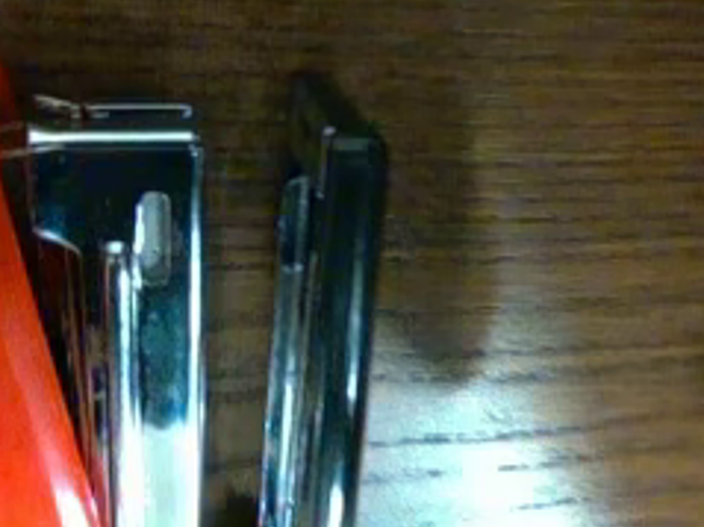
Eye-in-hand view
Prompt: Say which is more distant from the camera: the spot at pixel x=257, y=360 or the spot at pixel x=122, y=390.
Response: spot at pixel x=257, y=360

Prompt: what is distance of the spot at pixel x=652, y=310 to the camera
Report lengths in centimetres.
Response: 11.0

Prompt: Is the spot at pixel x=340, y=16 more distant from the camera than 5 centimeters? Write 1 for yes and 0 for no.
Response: 1

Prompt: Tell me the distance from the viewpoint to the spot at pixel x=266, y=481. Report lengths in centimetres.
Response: 10.4

